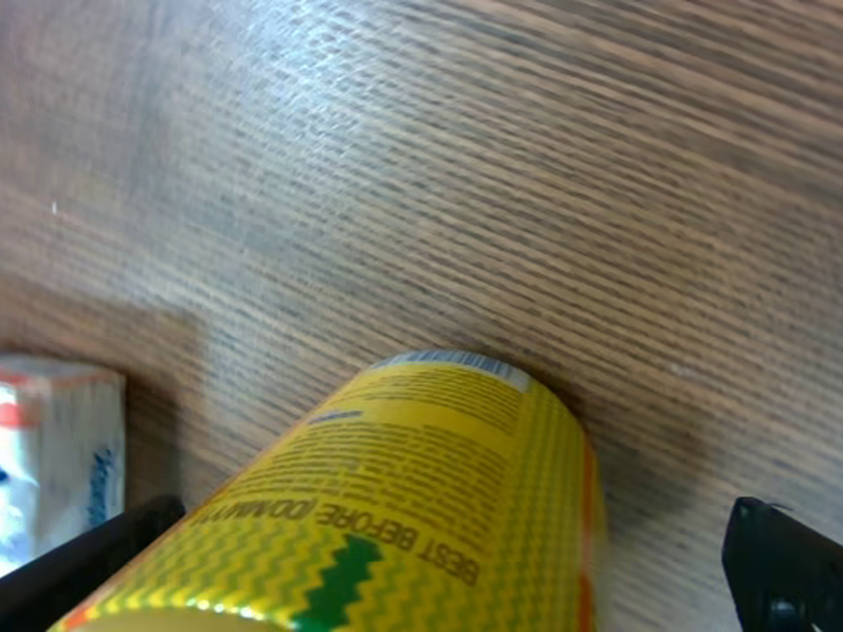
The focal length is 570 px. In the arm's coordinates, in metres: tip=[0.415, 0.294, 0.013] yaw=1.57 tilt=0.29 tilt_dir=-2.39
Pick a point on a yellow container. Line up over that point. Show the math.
Yellow container: at (413, 518)
Going straight down, the gripper lands at: (478, 461)
Offset right in the picture ~ 0.002 m
Offset up in the picture ~ 0.021 m, ignoring height (the point only appears below the landing spot because of the viewpoint)
Picture right, in the arm's axes = (cos(yaw), sin(yaw)) = (cos(1.57), sin(1.57)) = (0.001, 1.000)
Picture up, in the arm's axes = (-sin(yaw), cos(yaw)) = (-1.000, 0.001)
Move = offset right * picture right + offset up * picture up = 0.002 * (0.001, 1.000) + 0.021 * (-1.000, 0.001) = (-0.021, 0.002) m
Target = tip + move = (0.415, 0.294) + (-0.021, 0.002) = (0.394, 0.296) m
Distance to move = sqrt((-0.021)**2 + 0.002**2) = 0.021 m
Lined up already (within 0.02 m)? 0.021 >= 0.02, so no
